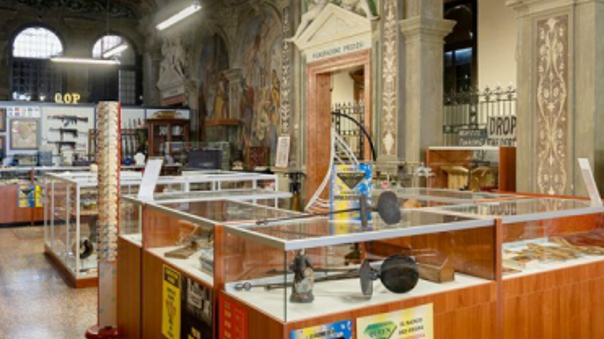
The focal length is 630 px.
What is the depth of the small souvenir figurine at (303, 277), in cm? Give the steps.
Endpoints: (302, 251), (302, 303)
Physical size ≈ 21.3 cm
Size in pixels = 303 − 251 = 52 px
Distance from the camera = focal length × physical size ÷ size in pixels = 630 × 21.3 ÷ 52 = 258.1 cm
